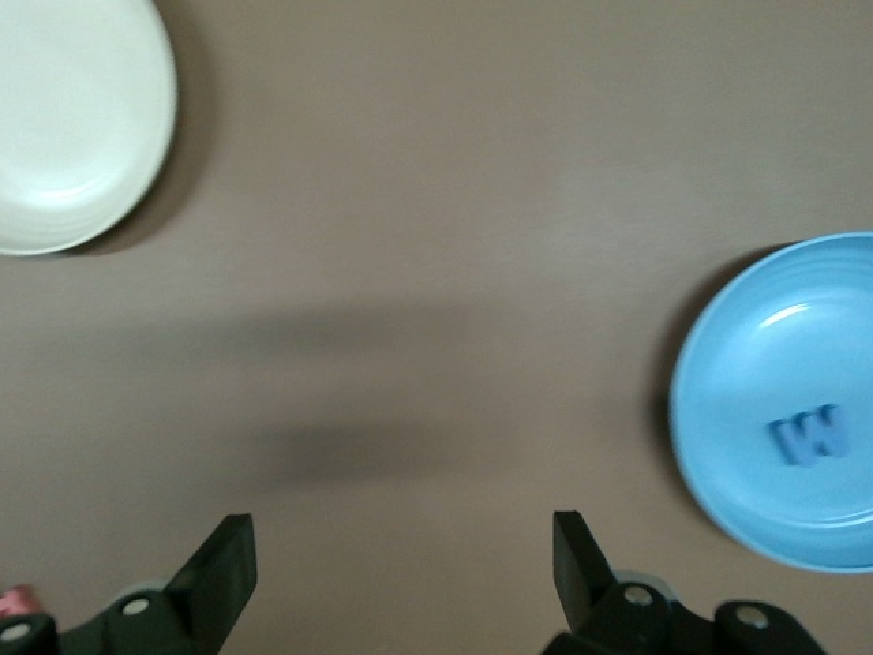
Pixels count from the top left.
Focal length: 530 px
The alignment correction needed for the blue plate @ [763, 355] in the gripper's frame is 21 cm right and 3 cm up.
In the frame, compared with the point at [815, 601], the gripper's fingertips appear higher.
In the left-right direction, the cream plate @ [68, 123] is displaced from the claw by 23 cm left.
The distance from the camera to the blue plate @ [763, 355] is 32 cm.
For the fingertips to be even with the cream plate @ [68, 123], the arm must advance 20 cm.
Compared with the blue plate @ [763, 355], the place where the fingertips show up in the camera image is lower.
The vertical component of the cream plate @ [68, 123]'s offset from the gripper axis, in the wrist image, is 17 cm up.
